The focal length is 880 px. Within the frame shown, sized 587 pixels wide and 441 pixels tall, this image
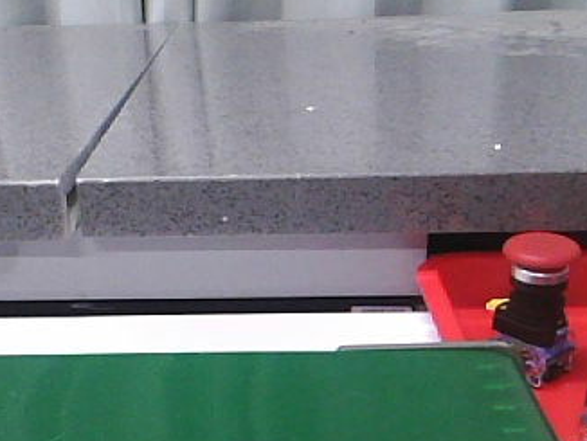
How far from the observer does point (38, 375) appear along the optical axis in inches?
14.34

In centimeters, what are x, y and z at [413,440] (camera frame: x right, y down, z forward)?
(4.4, 8.1, 32.7)

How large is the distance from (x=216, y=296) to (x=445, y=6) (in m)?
0.687

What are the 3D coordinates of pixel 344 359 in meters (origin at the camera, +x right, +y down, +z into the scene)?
(0.022, 0.059, 0.379)

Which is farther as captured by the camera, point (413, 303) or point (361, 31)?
point (361, 31)

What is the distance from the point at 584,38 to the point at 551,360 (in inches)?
20.88

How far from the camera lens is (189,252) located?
1.839 feet

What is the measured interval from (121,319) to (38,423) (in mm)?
229

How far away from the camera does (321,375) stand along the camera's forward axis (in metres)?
0.367

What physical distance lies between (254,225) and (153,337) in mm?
93

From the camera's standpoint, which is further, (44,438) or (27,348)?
(27,348)

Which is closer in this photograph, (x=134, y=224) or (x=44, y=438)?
(x=44, y=438)

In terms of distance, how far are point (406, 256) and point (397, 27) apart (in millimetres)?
509

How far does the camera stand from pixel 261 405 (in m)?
0.346

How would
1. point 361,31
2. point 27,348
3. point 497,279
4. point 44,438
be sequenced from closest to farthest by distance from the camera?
point 44,438 → point 27,348 → point 497,279 → point 361,31

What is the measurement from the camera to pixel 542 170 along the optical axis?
0.533 meters

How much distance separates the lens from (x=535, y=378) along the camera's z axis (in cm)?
47.8

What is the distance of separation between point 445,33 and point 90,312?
555mm

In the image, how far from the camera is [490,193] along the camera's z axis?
534 mm

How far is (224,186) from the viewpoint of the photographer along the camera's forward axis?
0.528 meters

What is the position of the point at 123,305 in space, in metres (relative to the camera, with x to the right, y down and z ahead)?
(-0.112, 0.055, 0.574)

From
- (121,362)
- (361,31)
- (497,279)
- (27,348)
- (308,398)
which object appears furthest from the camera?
(361,31)

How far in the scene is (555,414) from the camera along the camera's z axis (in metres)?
0.456
